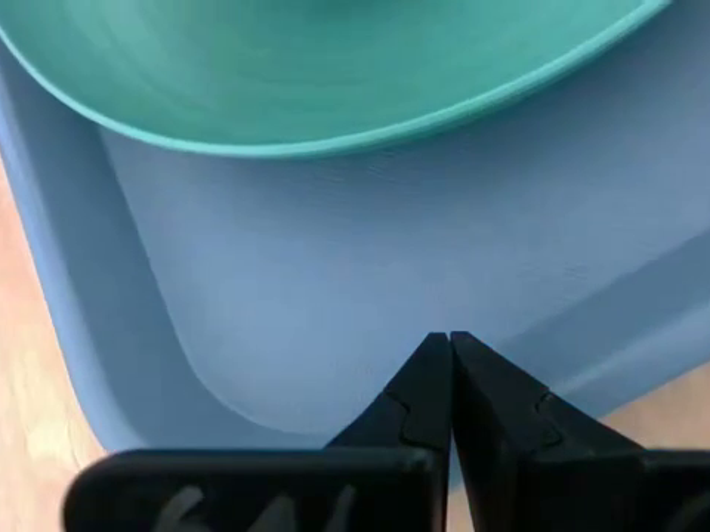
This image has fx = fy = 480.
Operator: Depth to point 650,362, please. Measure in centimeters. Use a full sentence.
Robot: The estimated depth of point 650,362 from the camera is 9.6 cm.
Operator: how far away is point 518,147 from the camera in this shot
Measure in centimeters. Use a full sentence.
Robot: Point 518,147 lies at roughly 11.5 cm from the camera.
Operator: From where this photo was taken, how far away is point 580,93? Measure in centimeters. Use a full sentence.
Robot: Point 580,93 lies at roughly 11.1 cm from the camera.
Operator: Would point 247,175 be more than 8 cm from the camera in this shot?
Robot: Yes
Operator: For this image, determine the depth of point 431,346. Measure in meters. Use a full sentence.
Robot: Point 431,346 lies at roughly 0.095 m from the camera.
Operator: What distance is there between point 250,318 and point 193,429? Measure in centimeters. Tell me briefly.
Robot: Straight-line distance, point 250,318 to point 193,429: 3.1 cm.
